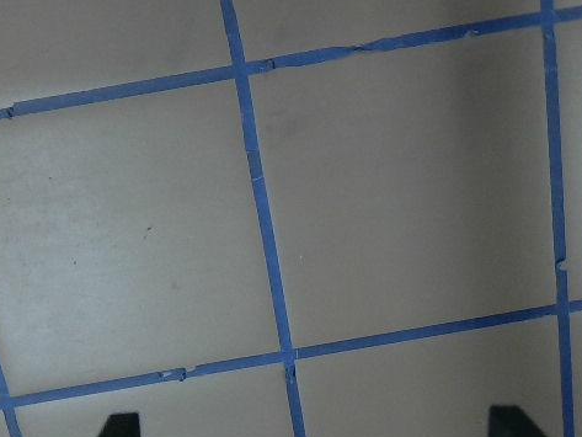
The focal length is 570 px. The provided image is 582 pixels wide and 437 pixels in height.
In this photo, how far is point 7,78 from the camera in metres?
0.422

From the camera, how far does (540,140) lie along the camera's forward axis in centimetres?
46.1

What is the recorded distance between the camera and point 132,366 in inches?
19.01

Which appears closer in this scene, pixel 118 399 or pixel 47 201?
pixel 47 201

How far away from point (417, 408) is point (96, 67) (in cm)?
39.2

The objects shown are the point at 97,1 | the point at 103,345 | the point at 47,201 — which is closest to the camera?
the point at 97,1

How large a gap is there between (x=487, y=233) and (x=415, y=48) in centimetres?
16.2

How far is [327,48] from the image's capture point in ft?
1.422

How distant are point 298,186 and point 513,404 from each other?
27.7cm

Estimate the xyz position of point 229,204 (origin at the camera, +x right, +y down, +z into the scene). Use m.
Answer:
(-0.050, -0.011, 0.456)

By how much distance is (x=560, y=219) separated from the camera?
47.7 cm

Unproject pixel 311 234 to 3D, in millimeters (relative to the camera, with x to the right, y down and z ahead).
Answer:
(17, 13, 467)

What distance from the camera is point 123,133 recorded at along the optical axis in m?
0.438

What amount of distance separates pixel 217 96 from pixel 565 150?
0.924ft

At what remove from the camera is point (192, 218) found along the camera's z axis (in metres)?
0.457

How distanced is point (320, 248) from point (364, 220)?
0.042 m

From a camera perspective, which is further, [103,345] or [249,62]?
[103,345]

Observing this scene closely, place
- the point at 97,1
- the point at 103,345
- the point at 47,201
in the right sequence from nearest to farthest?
the point at 97,1 → the point at 47,201 → the point at 103,345

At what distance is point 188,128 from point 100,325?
0.182m

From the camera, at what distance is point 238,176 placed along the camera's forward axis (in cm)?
45.1

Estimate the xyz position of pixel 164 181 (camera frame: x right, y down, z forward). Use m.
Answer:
(-0.101, -0.029, 0.449)

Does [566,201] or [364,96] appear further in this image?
[566,201]

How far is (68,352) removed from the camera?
47.6cm
